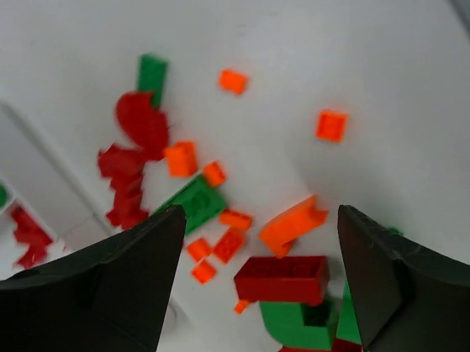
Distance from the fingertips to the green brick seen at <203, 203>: 10.6 centimeters.
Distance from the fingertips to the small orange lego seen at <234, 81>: 9.5 centimeters.
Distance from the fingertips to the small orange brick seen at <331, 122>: 7.8 centimeters.
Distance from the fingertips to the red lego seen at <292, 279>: 9.1 centimeters.
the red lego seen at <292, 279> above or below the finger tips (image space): Below.
